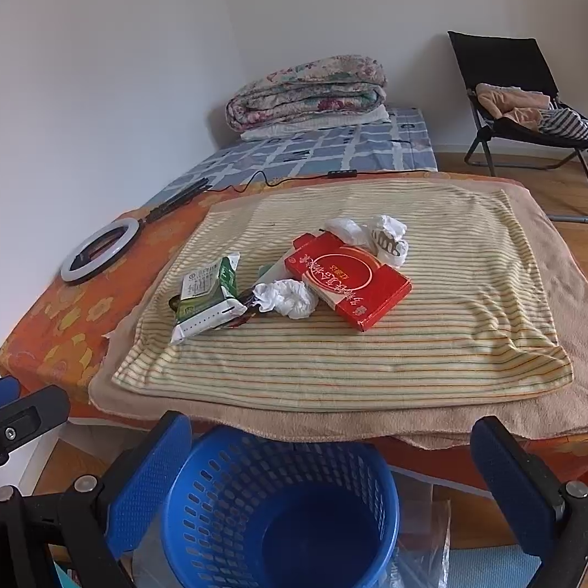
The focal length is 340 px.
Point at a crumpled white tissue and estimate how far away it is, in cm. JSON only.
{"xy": [286, 298], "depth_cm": 37.7}
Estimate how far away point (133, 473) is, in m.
0.07
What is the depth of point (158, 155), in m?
1.08
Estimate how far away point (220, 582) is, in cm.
27.6
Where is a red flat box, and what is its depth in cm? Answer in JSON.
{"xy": [350, 280], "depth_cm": 36.6}
